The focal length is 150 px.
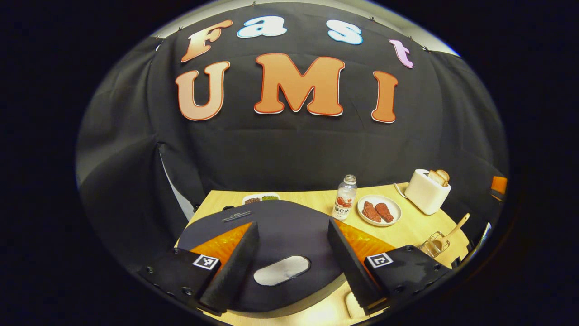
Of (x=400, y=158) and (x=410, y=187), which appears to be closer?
(x=410, y=187)

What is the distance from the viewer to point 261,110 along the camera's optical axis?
509 mm

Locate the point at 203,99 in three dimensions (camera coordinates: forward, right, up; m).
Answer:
(0.478, -0.364, 0.312)

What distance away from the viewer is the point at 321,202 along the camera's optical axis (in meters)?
0.565

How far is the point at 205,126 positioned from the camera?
545mm

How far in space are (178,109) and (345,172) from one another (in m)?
0.897

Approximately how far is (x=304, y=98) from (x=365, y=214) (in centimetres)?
54.3

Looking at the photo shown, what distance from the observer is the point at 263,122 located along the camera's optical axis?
1.765 feet

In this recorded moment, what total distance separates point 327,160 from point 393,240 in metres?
0.464

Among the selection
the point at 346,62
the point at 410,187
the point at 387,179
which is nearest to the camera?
the point at 346,62

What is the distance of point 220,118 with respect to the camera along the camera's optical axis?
527 mm

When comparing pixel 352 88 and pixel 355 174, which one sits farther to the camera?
pixel 355 174

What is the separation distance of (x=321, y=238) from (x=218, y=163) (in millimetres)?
624

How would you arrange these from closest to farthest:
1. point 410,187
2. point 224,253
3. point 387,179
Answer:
point 224,253 → point 410,187 → point 387,179

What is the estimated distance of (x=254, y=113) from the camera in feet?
1.698

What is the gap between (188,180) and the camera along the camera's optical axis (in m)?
0.724

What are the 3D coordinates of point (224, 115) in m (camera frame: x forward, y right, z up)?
(0.519, -0.268, 0.230)

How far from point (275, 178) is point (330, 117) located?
1.275ft

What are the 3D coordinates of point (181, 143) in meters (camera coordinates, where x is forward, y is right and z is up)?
(0.618, -0.588, 0.131)

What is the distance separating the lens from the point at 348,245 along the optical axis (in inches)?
3.65

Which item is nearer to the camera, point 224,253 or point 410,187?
point 224,253

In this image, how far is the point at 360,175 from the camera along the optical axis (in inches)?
26.30

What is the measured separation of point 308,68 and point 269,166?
495 millimetres
